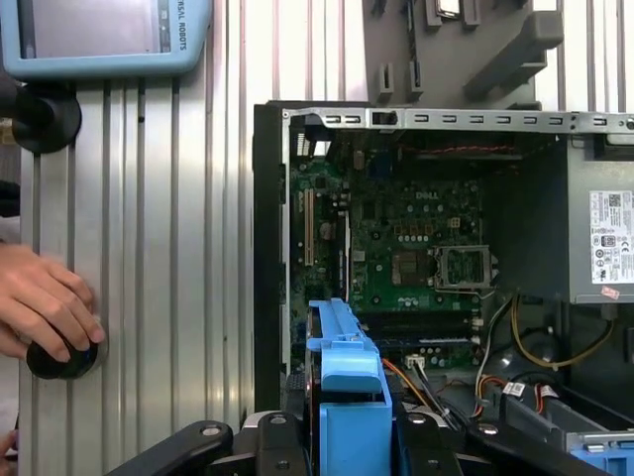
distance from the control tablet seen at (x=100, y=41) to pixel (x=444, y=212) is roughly 435 mm
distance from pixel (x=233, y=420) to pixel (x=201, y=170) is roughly 298 mm
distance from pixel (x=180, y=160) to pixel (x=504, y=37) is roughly 423 mm
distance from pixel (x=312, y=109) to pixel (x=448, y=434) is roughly 245 mm
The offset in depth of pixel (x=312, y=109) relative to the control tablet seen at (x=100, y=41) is -135 mm.
